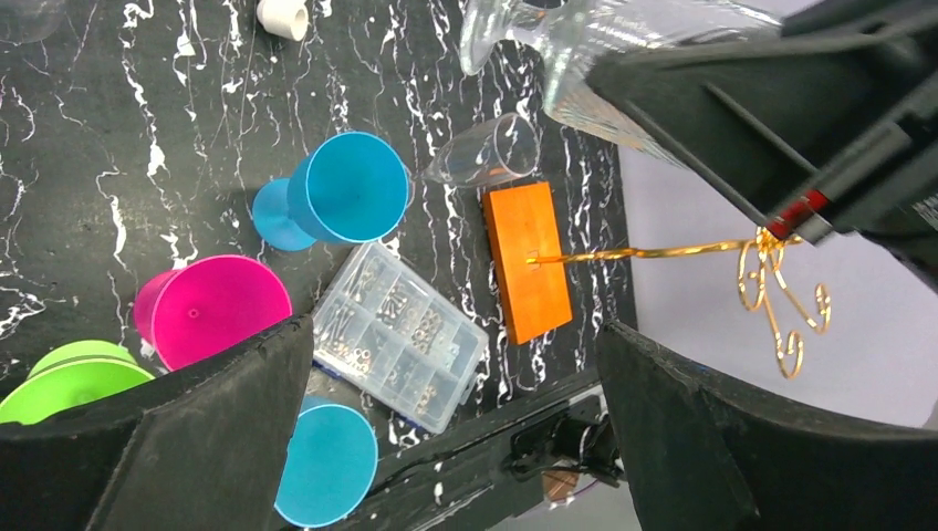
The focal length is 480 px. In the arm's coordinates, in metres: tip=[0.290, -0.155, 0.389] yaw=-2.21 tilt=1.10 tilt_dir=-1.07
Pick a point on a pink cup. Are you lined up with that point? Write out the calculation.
Pink cup: pixel (206, 304)
Going straight down, the gripper lands at: (217, 312)
Error right in the picture: about -0.006 m
Error up in the picture: about 0.006 m
Picture right, in the arm's axes = (cos(yaw), sin(yaw)) = (cos(-2.21), sin(-2.21)) = (-0.597, -0.803)
Picture up, in the arm's axes = (-sin(yaw), cos(yaw)) = (0.803, -0.597)
Move = error right * picture right + error up * picture up = -0.006 * (-0.597, -0.803) + 0.006 * (0.803, -0.597) = (0.008, 0.001) m
Target = tip + move = (0.290, -0.155) + (0.008, 0.001) = (0.298, -0.154) m
Length of the move = sqrt(0.008^2 + 0.001^2) = 0.008 m
Lined up (within 0.02 m)? 0.008 < 0.02, so yes
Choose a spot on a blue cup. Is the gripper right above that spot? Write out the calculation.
Blue cup: pixel (336, 204)
Going straight down, the gripper lands at: (217, 312)
Error right in the picture: about 0.098 m
Error up in the picture: about 0.099 m
Picture right, in the arm's axes = (cos(yaw), sin(yaw)) = (cos(-2.21), sin(-2.21)) = (-0.597, -0.803)
Picture up, in the arm's axes = (-sin(yaw), cos(yaw)) = (0.803, -0.597)
Move = error right * picture right + error up * picture up = 0.098 * (-0.597, -0.803) + 0.099 * (0.803, -0.597) = (0.021, -0.138) m
Target = tip + move = (0.290, -0.155) + (0.021, -0.138) = (0.311, -0.293) m
Length of the move = sqrt(0.021^2 + (-0.138)^2) = 0.140 m
Lined up (within 0.02 m)? 0.140 >= 0.02, so no
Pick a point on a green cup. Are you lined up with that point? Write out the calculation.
Green cup: pixel (89, 370)
Going straight down, the gripper lands at: (217, 312)
Error right in the picture: about -0.083 m
Error up in the picture: about -0.029 m
Picture right, in the arm's axes = (cos(yaw), sin(yaw)) = (cos(-2.21), sin(-2.21)) = (-0.597, -0.803)
Picture up, in the arm's axes = (-sin(yaw), cos(yaw)) = (0.803, -0.597)
Move = error right * picture right + error up * picture up = -0.083 * (-0.597, -0.803) + (-0.029) * (0.803, -0.597) = (0.026, 0.084) m
Target = tip + move = (0.290, -0.155) + (0.026, 0.084) = (0.316, -0.071) m
Length of the move = sqrt(0.026^2 + 0.084^2) = 0.088 m
Lined up (within 0.02 m)? 0.088 >= 0.02, so no
